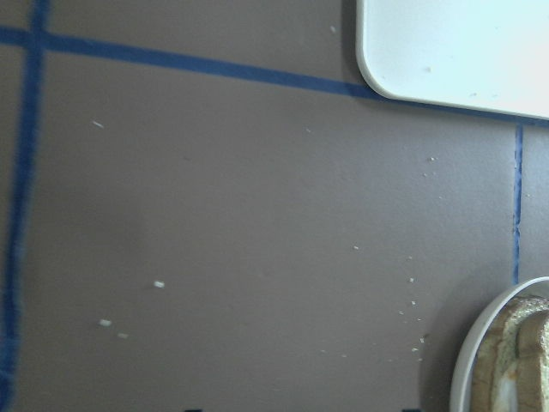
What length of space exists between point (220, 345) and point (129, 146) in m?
0.143

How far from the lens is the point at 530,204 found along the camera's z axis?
403 millimetres

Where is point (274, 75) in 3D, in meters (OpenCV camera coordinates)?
(0.000, -0.096, 0.287)

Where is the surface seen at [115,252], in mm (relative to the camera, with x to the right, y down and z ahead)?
(-97, 27, 243)

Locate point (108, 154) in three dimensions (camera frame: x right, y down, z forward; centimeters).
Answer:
(-10.1, -3.3, 24.3)

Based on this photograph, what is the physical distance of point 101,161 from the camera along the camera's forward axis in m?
0.242

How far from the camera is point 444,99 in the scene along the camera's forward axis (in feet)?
1.160

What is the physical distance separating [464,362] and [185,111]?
31.2cm

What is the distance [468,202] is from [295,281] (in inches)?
7.43

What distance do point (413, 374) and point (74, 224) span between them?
288 mm

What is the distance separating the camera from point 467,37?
0.367 meters

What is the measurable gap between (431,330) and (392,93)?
0.667 feet

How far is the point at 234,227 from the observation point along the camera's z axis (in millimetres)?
274

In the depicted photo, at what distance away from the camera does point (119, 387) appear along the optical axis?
0.797 feet

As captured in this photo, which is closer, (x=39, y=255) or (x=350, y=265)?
(x=39, y=255)

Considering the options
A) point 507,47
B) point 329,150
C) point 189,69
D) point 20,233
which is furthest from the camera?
point 507,47

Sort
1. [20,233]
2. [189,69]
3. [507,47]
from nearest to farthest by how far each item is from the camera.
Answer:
[20,233], [189,69], [507,47]

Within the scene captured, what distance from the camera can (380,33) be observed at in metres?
0.327

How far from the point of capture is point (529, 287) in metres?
0.384

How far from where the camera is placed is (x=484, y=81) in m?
0.375

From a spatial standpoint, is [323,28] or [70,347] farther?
[323,28]

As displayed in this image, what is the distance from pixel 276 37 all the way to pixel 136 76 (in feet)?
0.346

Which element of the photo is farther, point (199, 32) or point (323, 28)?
point (323, 28)
